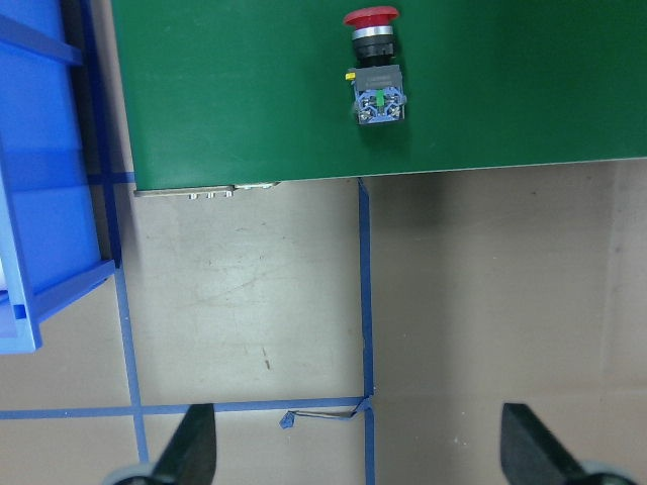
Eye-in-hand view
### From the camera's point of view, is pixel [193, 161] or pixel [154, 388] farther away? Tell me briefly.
Probably pixel [154, 388].

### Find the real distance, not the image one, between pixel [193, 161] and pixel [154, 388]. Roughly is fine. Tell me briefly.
About 0.25 meters, straight-line.

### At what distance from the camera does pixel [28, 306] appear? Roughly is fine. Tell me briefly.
Estimated at 0.32 meters.

